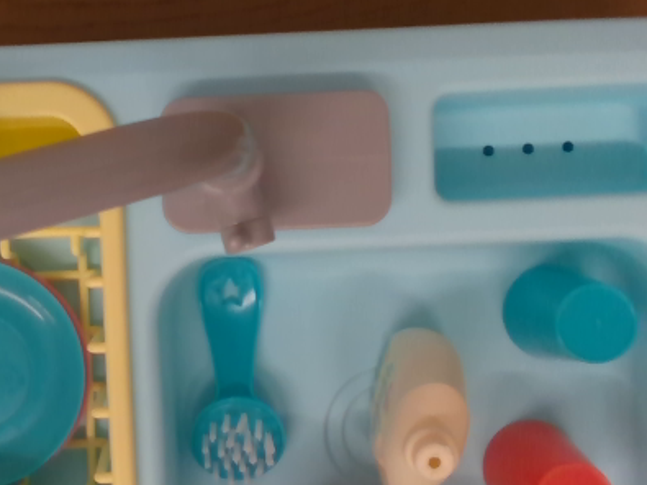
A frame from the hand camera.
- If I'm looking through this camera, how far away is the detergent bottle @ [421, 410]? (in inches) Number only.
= 14.2
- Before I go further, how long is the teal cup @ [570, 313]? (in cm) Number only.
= 5.7
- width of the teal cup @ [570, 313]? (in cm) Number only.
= 3.3
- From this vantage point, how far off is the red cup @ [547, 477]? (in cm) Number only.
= 38.5
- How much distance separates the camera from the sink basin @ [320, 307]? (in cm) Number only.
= 43.8
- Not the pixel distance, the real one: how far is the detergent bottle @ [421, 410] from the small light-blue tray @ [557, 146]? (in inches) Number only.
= 5.2
